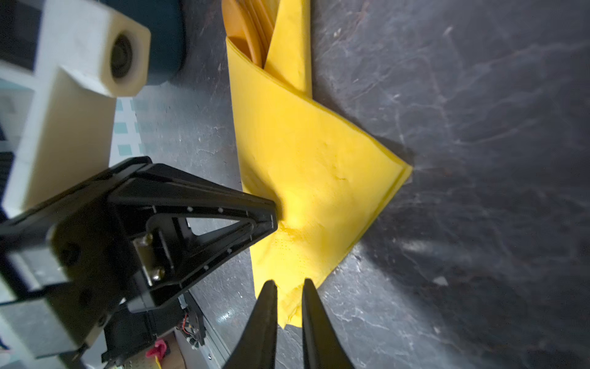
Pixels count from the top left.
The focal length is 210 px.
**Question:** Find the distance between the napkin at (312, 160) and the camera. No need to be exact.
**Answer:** 11 centimetres

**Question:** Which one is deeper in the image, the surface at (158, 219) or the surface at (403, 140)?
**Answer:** the surface at (158, 219)

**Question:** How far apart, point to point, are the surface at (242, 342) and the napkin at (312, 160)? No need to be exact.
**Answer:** 7 centimetres

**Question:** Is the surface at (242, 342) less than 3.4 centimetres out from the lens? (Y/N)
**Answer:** N

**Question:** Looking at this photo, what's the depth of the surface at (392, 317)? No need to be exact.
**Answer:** 10 centimetres

